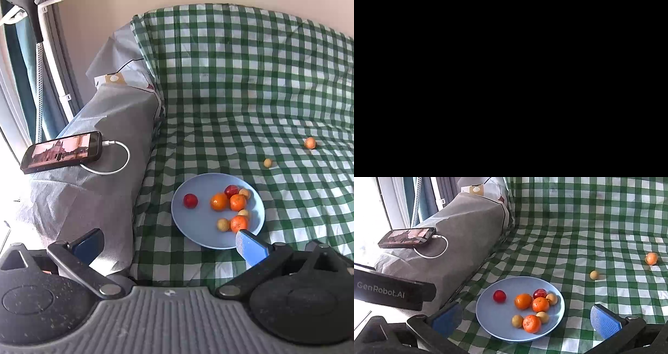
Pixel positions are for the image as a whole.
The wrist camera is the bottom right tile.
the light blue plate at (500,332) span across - 19 centimeters
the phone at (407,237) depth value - 41 centimeters
